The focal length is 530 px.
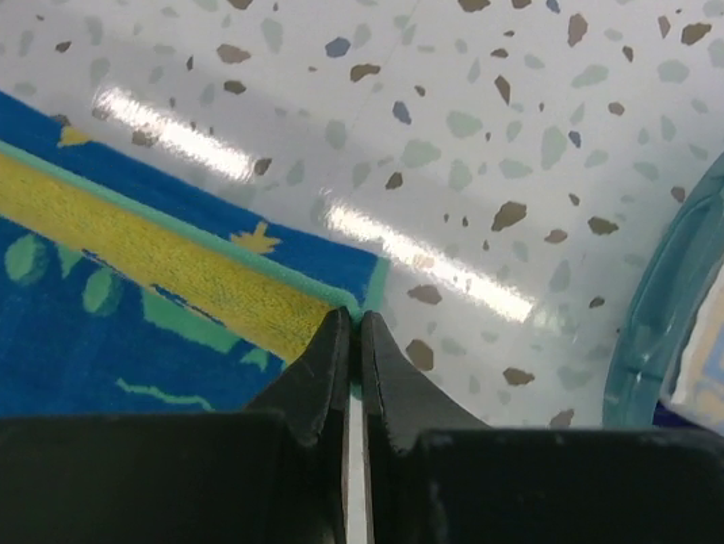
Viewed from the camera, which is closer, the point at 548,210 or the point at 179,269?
the point at 179,269

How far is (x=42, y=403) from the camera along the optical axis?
0.33 metres

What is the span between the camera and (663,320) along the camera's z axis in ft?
0.82

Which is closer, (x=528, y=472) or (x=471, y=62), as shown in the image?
(x=528, y=472)

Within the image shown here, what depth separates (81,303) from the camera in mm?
328

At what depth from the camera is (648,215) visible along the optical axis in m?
0.33

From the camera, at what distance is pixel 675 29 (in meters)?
0.33

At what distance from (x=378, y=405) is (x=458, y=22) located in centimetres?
30.5

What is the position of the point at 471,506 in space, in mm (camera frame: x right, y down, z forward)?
(6, 13, 31)

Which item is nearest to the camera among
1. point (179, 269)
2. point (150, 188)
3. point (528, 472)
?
point (528, 472)

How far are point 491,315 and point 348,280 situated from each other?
0.307ft

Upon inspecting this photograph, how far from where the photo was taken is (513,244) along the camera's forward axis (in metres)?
0.33

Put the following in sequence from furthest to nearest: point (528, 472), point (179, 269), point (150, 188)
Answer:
point (150, 188) → point (179, 269) → point (528, 472)

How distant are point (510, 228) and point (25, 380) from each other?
31.6 centimetres

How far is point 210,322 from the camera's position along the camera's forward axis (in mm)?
329

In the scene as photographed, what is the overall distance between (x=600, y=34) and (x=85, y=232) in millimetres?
316

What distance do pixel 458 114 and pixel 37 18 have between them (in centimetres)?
27.0

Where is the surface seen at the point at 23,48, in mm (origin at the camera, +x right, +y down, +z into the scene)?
(-212, -140, 326)

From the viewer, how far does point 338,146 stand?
1.077 feet

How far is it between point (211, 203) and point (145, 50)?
0.345 feet

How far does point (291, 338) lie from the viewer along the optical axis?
154 mm

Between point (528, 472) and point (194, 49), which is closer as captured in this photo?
point (528, 472)

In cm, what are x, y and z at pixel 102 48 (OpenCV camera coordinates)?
(-16.2, -14.0, 32.6)
